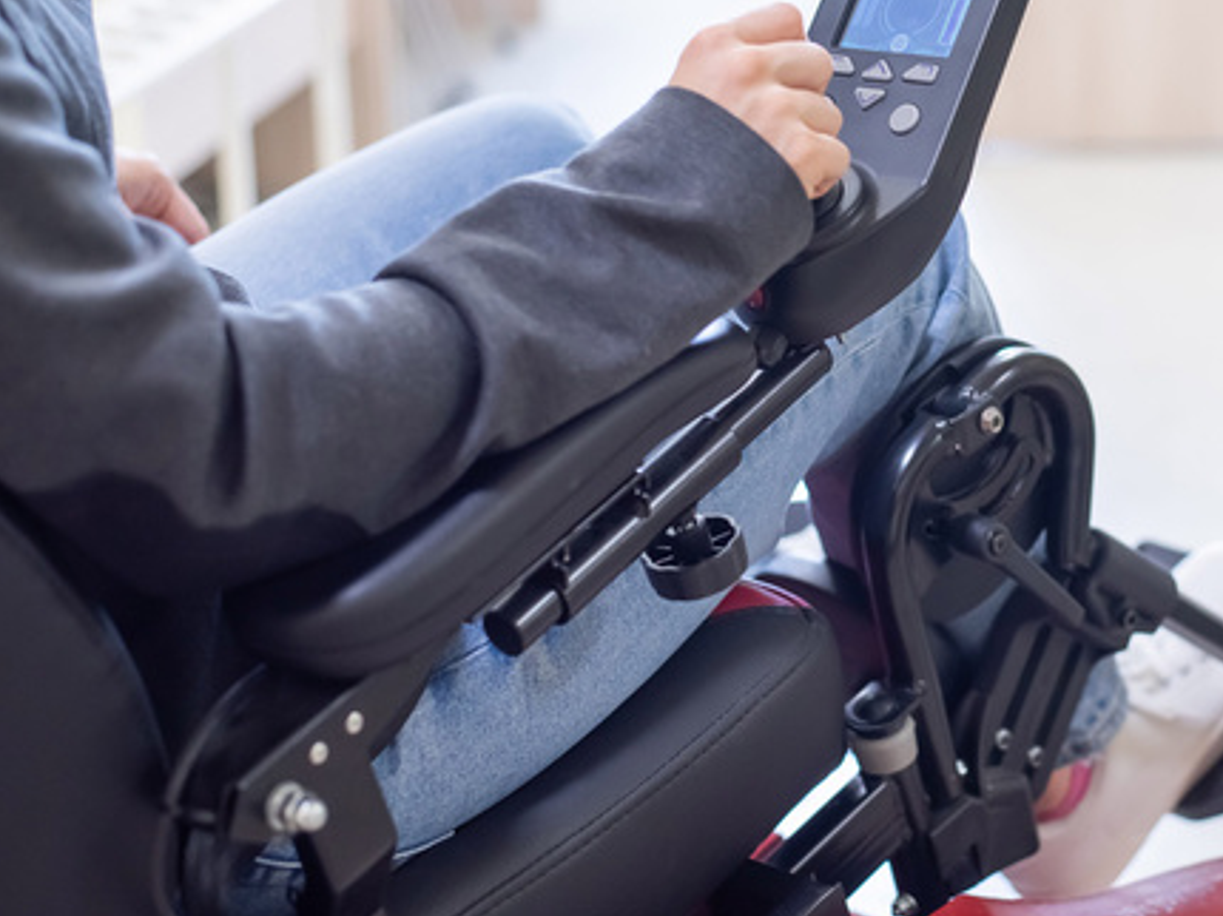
Is the blue jeans's width bigger than 0.3 meters? Reply YES or NO.
=> YES.
I'd like to know which is nearer the camera: the black control panel housing or the white sneaker. Answer in a sentence.
=> Of the black control panel housing and the white sneaker, the camera is closer to the black control panel housing.
